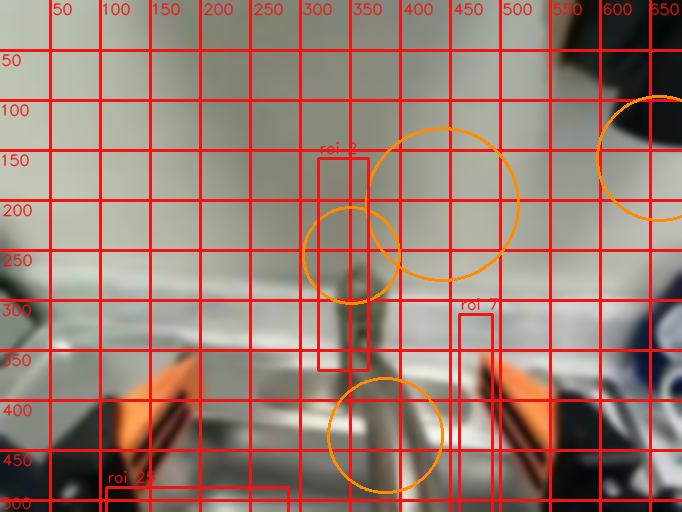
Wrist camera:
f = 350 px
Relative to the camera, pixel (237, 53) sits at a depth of 30.8 cm.
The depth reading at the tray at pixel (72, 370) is 47.6 cm.
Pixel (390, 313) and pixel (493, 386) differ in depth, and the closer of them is pixel (493, 386).
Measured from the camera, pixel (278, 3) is 28.3 cm away.
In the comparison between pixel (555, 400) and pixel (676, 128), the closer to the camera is pixel (555, 400).
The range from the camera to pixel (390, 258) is 42.5 cm.
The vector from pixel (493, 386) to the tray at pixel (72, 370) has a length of 56.1 cm.
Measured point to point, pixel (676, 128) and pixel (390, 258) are 26.6 cm apart.
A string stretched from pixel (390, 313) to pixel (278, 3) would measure 33.6 cm.
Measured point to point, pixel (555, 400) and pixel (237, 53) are 33.4 cm apart.
